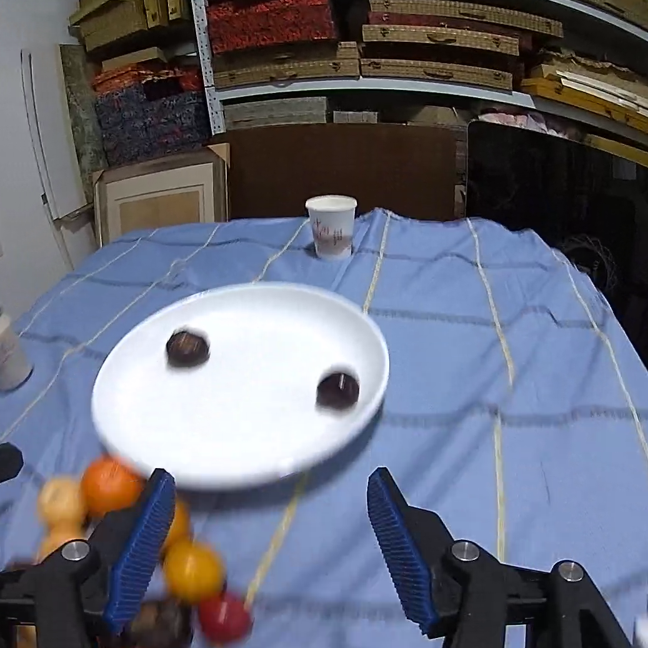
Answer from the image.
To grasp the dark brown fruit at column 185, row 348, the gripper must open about 41 mm.
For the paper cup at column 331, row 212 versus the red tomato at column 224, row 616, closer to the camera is the red tomato.
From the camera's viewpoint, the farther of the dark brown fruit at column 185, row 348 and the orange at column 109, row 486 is the dark brown fruit.
